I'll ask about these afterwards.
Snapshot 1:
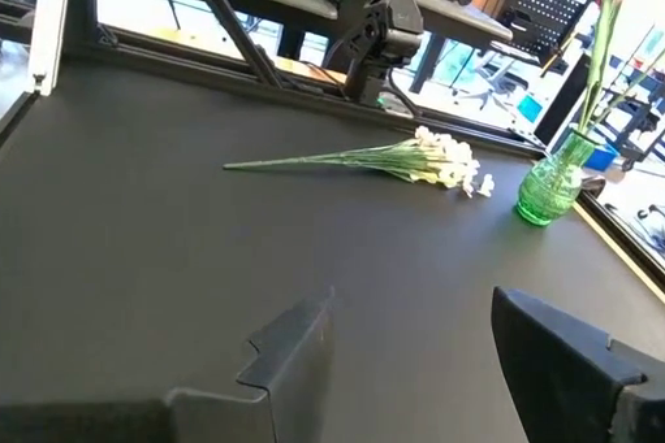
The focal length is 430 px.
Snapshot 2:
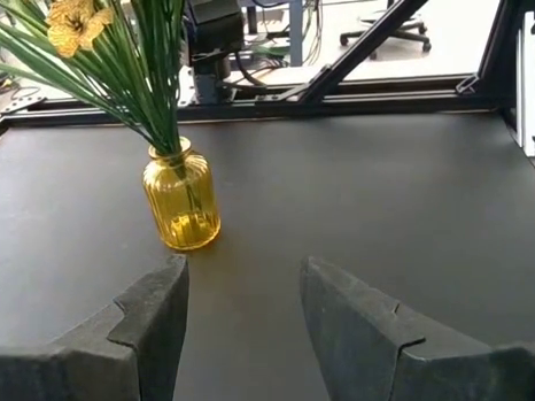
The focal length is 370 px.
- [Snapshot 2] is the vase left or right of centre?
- Left
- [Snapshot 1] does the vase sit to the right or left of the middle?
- Right
